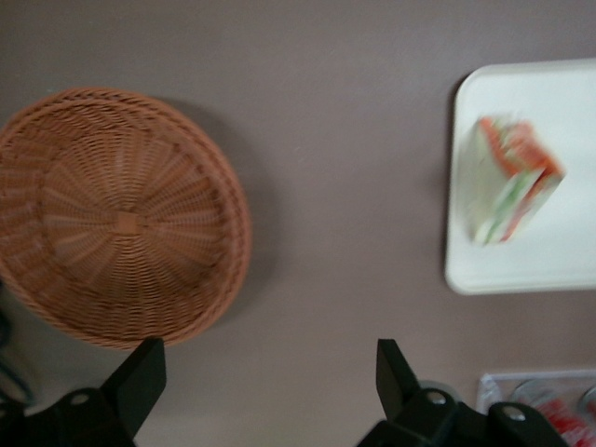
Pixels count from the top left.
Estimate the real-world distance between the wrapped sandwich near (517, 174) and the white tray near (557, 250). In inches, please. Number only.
8.0
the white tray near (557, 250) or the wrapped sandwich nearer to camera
wrapped sandwich
